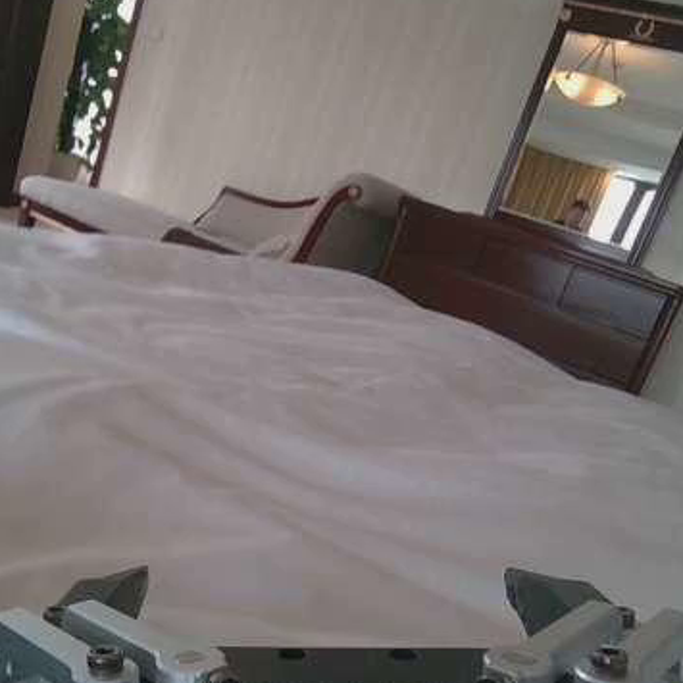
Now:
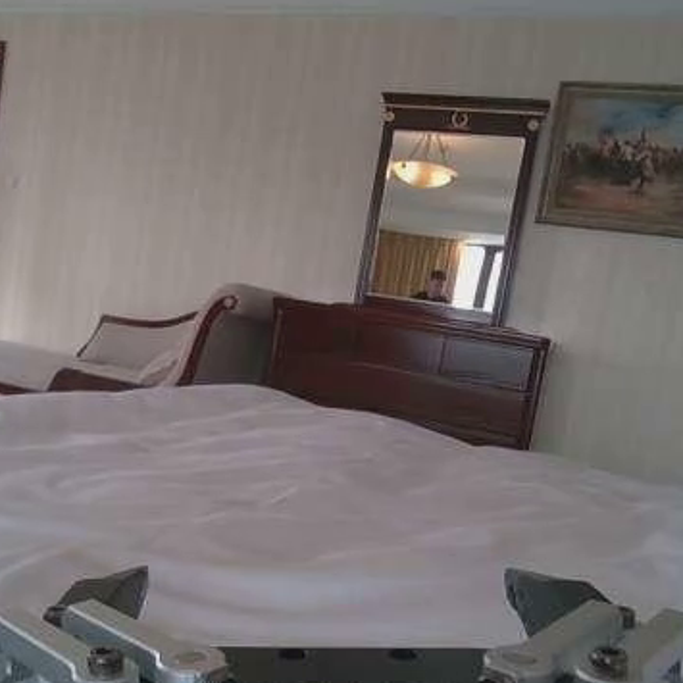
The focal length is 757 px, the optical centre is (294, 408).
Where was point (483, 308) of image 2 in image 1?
[621, 245]
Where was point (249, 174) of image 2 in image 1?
[400, 59]
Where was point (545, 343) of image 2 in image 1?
[681, 292]
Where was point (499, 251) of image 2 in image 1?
[651, 188]
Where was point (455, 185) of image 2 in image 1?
[619, 108]
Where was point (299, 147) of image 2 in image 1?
[459, 36]
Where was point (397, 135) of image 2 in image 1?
[569, 39]
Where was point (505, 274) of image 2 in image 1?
[653, 211]
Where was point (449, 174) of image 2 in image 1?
[616, 93]
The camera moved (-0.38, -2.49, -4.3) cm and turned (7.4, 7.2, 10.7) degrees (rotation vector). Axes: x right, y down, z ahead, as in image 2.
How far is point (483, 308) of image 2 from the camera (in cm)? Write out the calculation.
Same point in image 1: (621, 245)
Lens distortion: small
Without the rotation = (621, 245) rotated by (-7.4, -7.2, -10.7) degrees = (484, 304)
Shift in y = 304 − 308 = -4 px, too small to triangulate
Depth by eye ≈ 344.1 cm
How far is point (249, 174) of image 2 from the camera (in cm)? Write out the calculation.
Same point in image 1: (400, 59)
Lens distortion: small
Without the rotation = (400, 59) rotated by (-7.4, -7.2, -10.7) degrees = (248, 168)
Shift in y = 168 − 174 = -6 px, too small to triangulate
Depth by eye ≈ 384.3 cm
